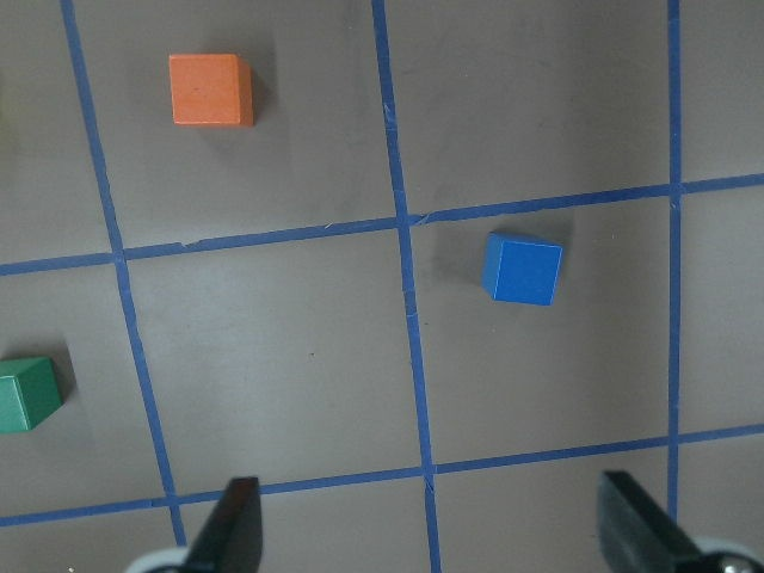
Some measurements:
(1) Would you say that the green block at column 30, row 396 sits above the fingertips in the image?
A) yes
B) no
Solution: A
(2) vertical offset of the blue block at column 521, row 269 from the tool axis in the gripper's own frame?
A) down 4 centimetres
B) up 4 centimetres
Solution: B
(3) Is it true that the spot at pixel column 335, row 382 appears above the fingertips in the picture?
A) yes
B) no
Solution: A
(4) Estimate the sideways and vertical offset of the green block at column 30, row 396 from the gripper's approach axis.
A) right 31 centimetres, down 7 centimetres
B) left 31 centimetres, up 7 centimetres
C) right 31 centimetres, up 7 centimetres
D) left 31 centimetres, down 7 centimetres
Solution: D
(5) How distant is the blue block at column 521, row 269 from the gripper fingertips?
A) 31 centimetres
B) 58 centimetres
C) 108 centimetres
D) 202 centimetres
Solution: A
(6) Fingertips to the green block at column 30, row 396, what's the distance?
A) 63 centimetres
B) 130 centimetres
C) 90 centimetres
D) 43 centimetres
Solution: D
